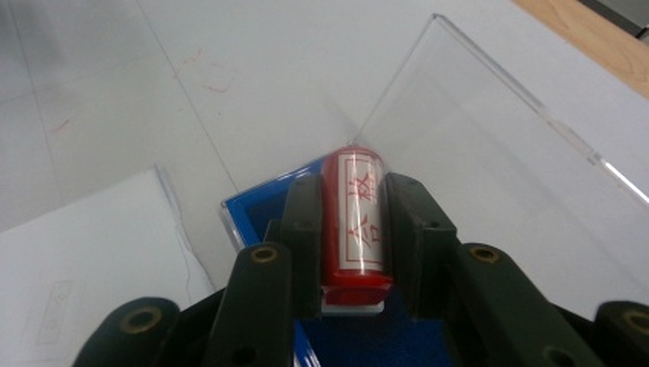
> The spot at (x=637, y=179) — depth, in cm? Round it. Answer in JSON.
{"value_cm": 22}
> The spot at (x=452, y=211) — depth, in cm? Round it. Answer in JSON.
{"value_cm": 20}
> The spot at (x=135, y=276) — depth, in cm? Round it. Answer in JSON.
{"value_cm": 17}
